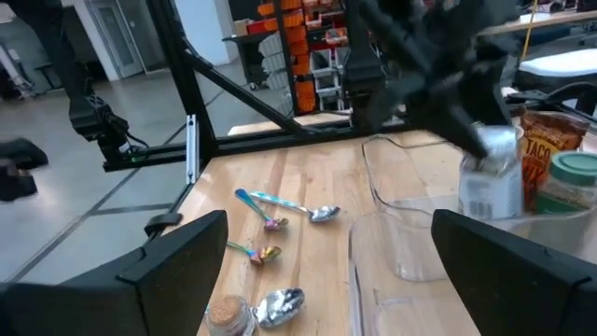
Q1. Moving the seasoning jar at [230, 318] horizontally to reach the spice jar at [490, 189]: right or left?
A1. right

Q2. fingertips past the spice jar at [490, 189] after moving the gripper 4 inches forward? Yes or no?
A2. No

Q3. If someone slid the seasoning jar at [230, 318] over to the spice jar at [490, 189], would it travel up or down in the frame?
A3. up

